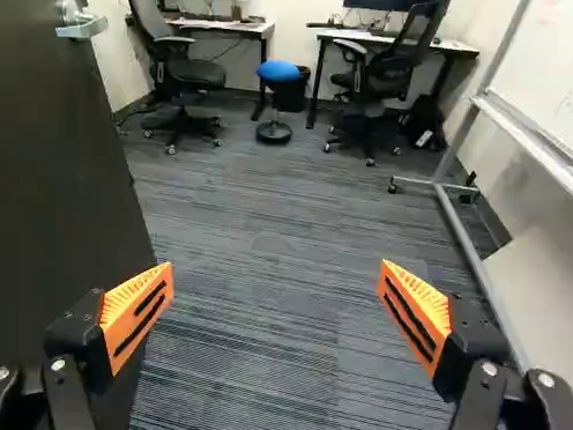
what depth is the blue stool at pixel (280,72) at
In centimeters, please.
192

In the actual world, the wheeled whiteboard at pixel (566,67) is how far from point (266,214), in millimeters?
1395

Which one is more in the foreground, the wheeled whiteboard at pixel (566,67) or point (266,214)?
wheeled whiteboard at pixel (566,67)

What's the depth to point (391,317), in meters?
1.23

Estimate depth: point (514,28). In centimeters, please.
130

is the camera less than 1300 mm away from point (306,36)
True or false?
False

